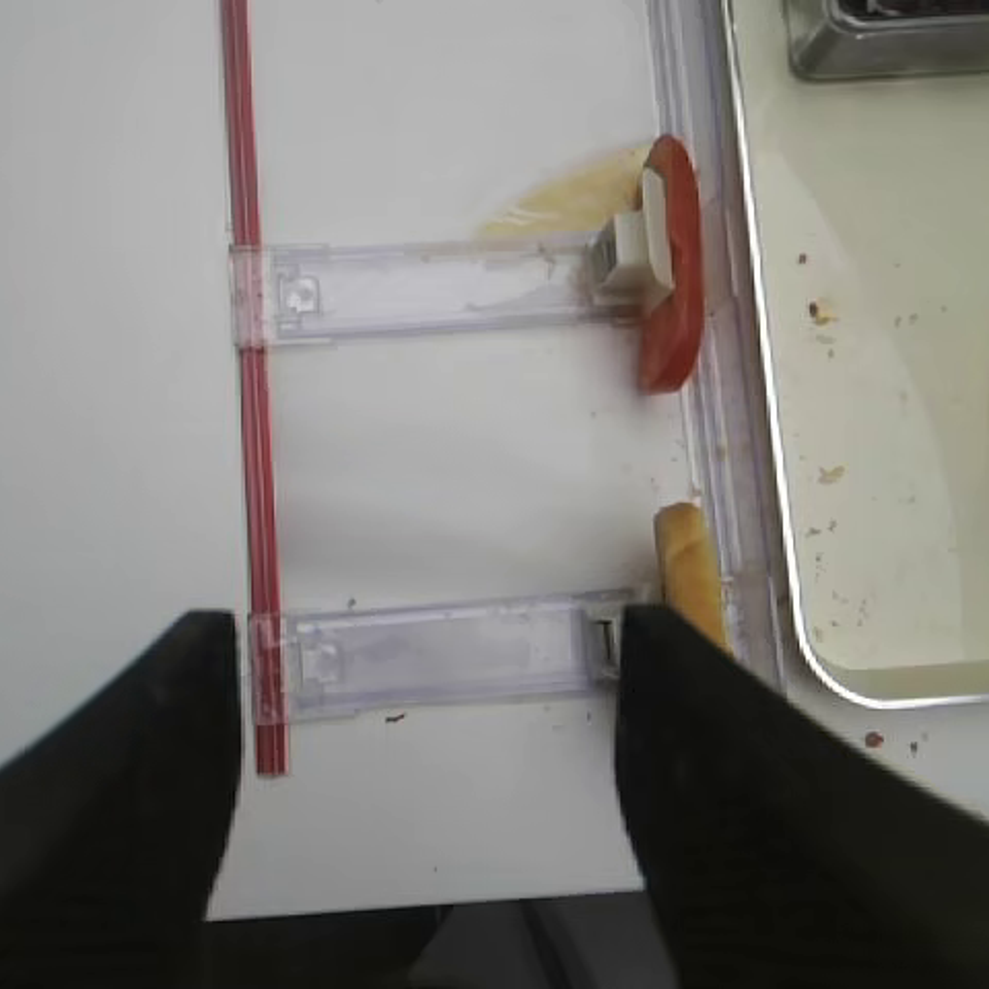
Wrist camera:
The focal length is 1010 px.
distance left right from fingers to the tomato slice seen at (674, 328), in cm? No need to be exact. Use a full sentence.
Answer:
To be in line with the tomato slice seen at (674, 328), the fingertips should slide 8 centimeters to the right.
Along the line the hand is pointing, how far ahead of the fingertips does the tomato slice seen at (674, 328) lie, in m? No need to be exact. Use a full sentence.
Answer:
Along where the gripper points, the separation between its tips and the tomato slice seen at (674, 328) is 0.22 meters.
